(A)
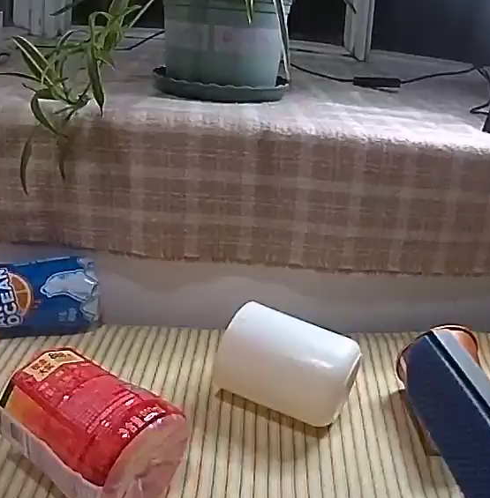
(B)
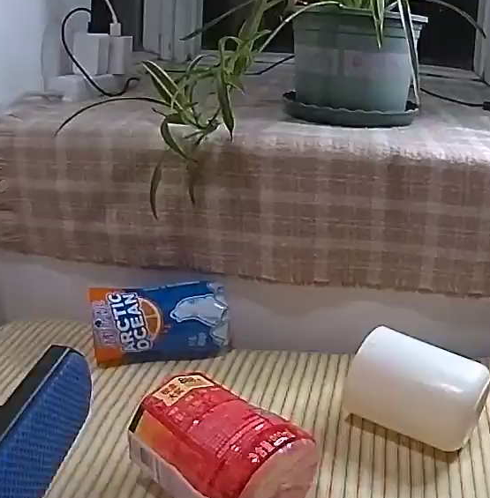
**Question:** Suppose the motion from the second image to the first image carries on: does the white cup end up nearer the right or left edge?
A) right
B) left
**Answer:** B)

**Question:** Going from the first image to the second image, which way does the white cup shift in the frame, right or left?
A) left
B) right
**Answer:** B)

